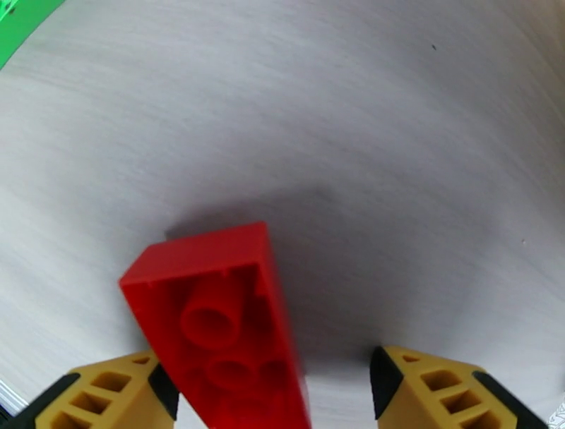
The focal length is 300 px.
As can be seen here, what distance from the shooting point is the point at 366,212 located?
7.0 cm

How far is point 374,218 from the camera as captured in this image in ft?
0.232

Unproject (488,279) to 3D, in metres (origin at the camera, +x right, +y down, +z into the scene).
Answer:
(0.069, 0.021, 0.078)

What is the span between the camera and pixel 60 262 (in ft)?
0.248

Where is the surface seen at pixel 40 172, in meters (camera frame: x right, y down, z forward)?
(-0.073, -0.014, 0.066)

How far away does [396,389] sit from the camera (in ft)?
0.224

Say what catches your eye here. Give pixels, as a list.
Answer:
- lone red brick [219,318]

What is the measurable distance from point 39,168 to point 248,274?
7.2 centimetres

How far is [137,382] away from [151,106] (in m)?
0.071

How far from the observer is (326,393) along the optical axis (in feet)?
0.305

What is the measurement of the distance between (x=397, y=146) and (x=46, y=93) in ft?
0.321

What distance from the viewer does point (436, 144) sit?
6.4cm

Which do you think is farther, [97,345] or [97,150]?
[97,345]

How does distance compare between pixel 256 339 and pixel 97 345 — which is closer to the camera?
pixel 256 339

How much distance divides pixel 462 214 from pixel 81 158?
105 mm

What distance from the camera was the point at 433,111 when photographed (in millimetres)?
62

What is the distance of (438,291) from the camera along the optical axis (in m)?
0.079
